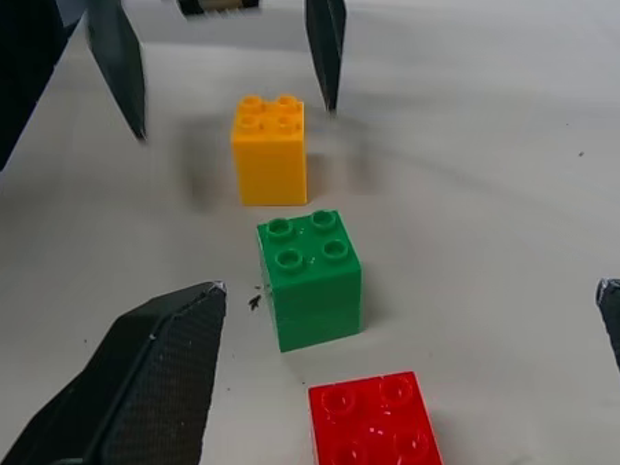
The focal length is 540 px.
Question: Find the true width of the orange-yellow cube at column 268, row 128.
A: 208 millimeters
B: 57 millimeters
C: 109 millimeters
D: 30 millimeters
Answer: D

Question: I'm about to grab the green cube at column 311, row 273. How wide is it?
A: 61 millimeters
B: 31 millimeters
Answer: B

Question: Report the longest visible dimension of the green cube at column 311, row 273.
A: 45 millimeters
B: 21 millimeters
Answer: A

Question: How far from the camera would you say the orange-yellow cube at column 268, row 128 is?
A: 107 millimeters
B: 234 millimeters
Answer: B

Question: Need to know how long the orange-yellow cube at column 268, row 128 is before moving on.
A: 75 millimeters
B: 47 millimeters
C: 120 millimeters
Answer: B

